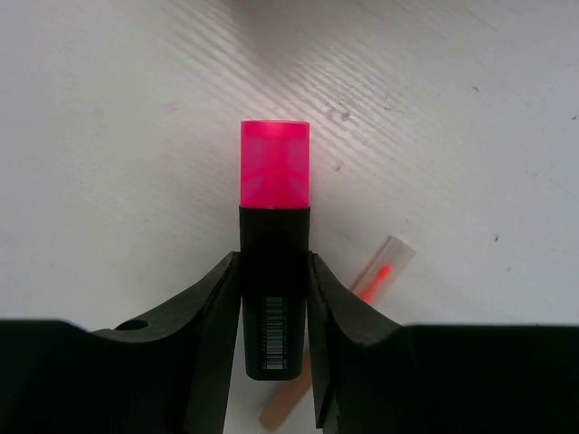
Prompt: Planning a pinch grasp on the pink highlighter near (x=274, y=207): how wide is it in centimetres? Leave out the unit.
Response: 2.6

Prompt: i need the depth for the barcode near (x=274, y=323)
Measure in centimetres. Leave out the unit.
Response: 13.9

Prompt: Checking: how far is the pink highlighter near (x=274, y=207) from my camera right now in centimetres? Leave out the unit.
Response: 13.2

